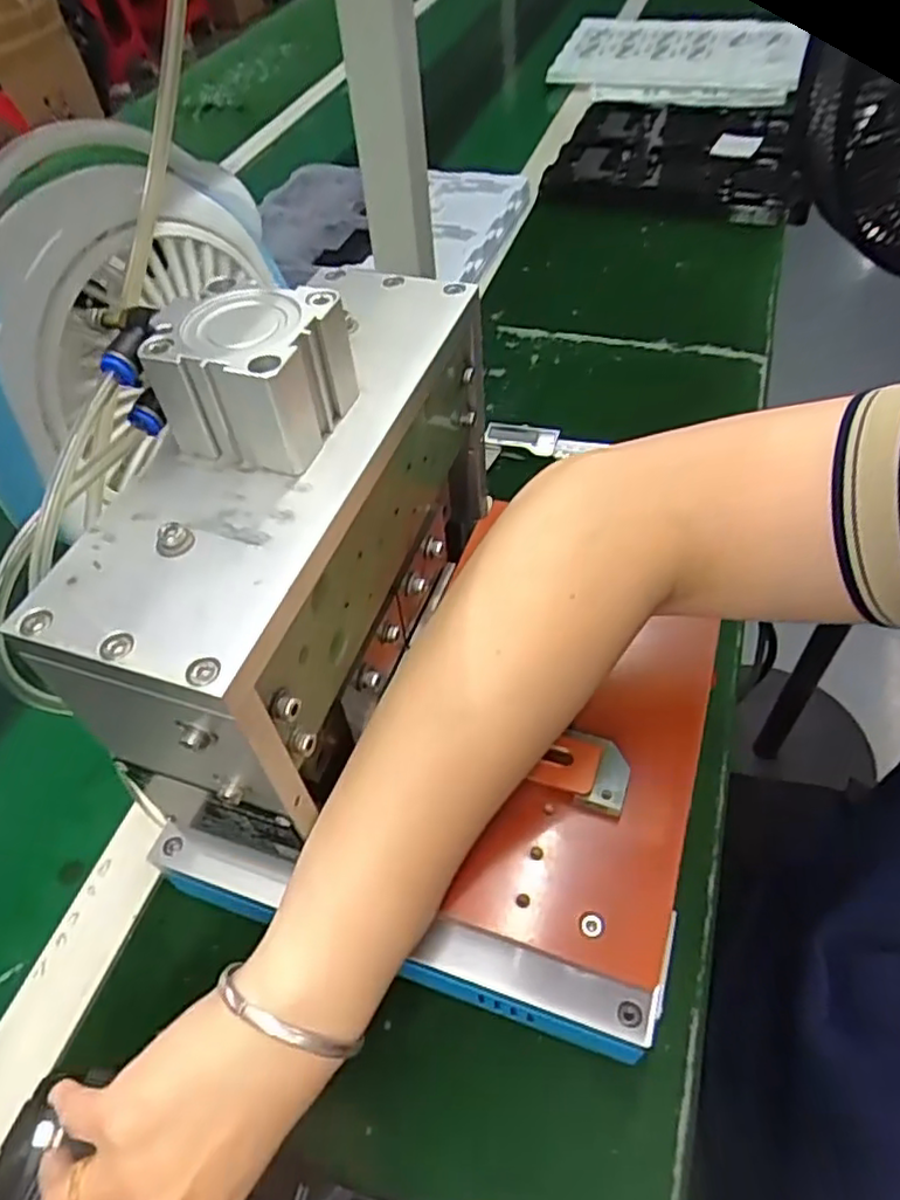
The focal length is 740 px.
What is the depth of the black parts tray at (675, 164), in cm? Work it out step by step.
Edge pixels: (540, 183), (806, 192)
Physical size ≈ 36.6 cm
Apparent size = sqrt((806 - 540)^2 + (192 - 183)^2) = 266 px
Distance from the camera = focal length * physical size / apparent size = 740 * 36.6 / 266 = 101.8 cm
